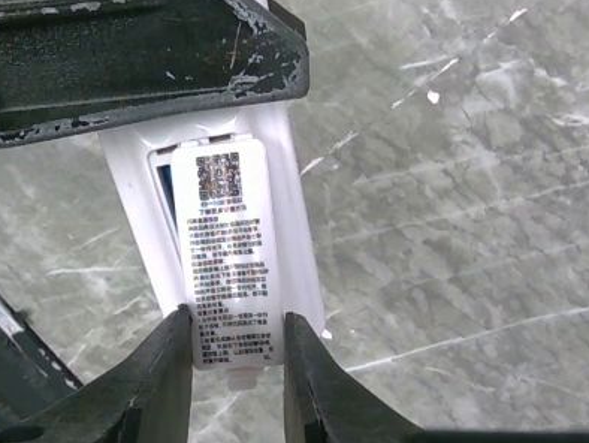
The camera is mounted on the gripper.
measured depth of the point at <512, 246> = 0.34 m
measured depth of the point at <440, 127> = 0.32 m
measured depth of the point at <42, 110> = 0.12 m
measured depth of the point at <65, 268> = 0.32 m
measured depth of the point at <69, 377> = 0.33 m
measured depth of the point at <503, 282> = 0.34 m
